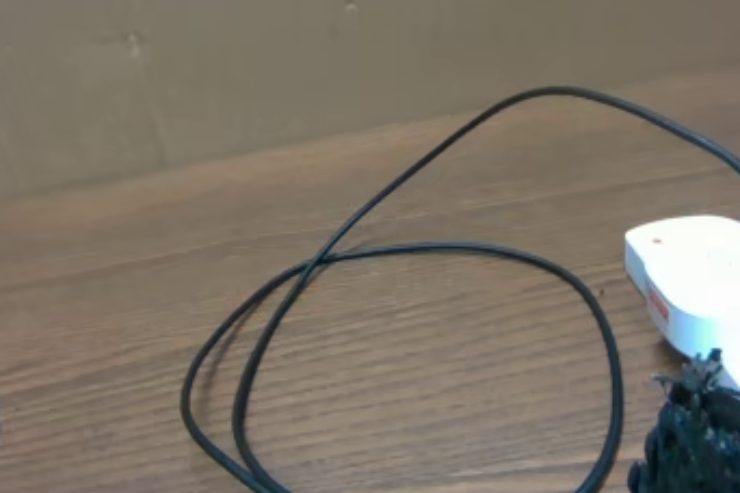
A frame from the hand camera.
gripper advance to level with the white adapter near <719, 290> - 7 inches.
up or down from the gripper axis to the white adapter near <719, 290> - Down.
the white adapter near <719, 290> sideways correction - Right 6 inches.
